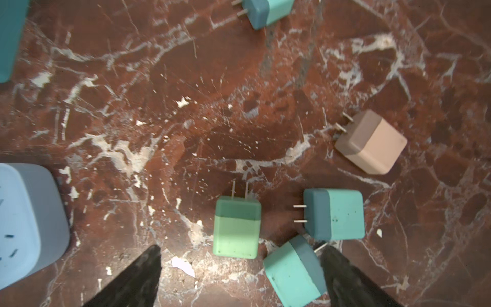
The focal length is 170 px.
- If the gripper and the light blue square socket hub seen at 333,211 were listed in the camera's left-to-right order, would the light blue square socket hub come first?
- no
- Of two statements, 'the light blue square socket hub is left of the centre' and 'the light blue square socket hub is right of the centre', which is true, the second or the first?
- the second
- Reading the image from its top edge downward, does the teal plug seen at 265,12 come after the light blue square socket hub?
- no
